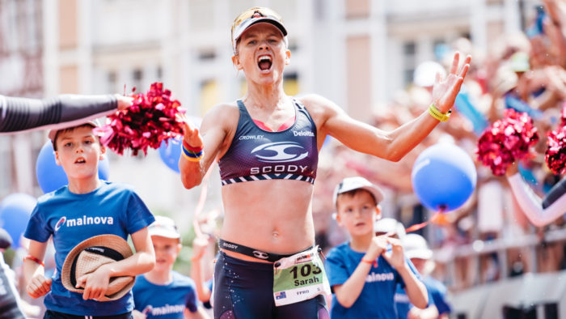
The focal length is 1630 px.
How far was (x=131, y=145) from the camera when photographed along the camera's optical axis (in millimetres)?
7781

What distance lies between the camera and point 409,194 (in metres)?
20.8

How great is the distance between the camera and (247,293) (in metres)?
7.75

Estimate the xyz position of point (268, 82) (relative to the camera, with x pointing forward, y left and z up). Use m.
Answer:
(8.15, 0.07, 0.39)

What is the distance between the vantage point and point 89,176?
8.60m

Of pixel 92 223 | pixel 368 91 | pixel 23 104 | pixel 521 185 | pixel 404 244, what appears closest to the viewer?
pixel 23 104

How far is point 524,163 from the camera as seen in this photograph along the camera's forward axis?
46.3 ft

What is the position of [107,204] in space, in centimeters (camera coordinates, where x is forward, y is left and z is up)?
(852, 92, -23)

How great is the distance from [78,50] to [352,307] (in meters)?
39.2

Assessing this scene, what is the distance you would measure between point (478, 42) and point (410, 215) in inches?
633

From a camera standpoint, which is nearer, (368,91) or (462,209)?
(462,209)

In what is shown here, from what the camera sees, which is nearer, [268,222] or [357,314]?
[268,222]

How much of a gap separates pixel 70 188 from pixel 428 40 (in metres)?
31.4

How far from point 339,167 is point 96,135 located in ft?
42.1

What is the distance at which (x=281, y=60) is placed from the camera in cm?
822

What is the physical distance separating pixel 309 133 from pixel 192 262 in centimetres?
399

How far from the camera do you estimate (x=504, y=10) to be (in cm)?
3572

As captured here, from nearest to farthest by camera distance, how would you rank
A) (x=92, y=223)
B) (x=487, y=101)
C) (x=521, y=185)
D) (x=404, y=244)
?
1. (x=92, y=223)
2. (x=521, y=185)
3. (x=404, y=244)
4. (x=487, y=101)

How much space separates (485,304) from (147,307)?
297 inches

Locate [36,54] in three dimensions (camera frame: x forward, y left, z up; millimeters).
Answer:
(52156, 7888, 3355)

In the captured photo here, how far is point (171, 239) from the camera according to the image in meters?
11.8

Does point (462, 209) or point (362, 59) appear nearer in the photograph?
point (462, 209)

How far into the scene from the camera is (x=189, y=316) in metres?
11.7
